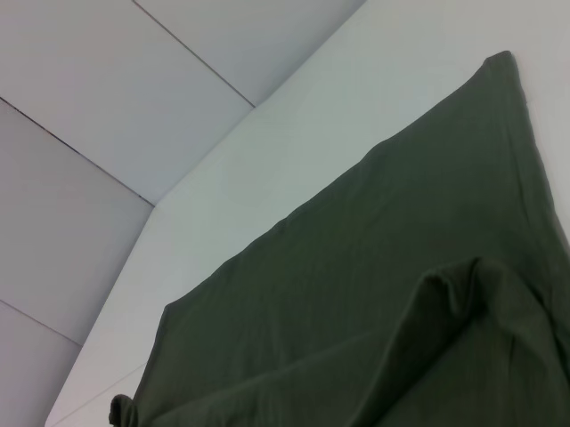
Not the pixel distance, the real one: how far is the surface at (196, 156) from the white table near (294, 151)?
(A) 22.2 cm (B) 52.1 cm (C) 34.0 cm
B
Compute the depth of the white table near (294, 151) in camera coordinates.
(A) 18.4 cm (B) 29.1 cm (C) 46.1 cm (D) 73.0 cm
D
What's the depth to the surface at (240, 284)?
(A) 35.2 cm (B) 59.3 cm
B
